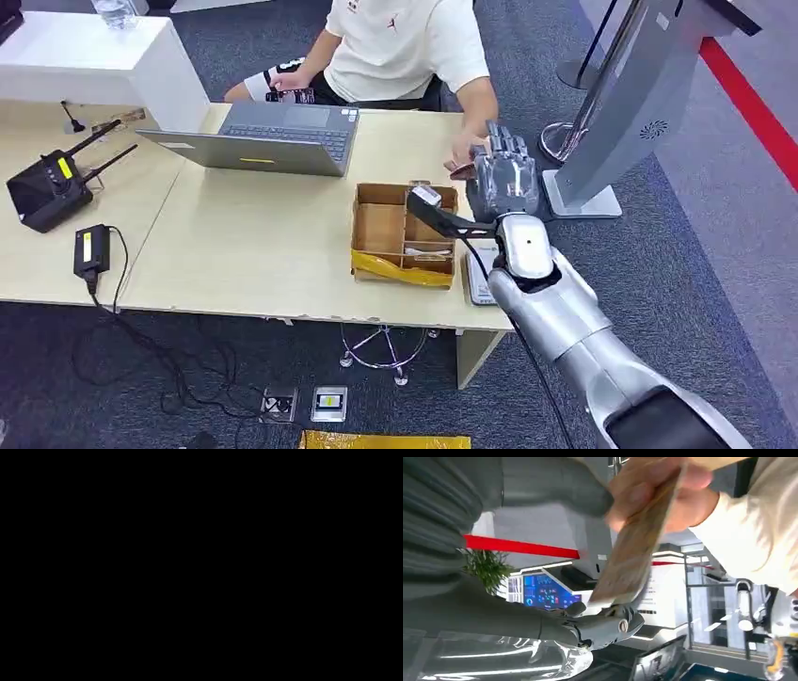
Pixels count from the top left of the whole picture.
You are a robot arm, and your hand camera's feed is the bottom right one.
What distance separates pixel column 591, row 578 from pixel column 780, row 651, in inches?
~54.0 in
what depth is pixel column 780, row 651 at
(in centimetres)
~133.3 cm
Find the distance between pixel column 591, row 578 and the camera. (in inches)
~41.7 in
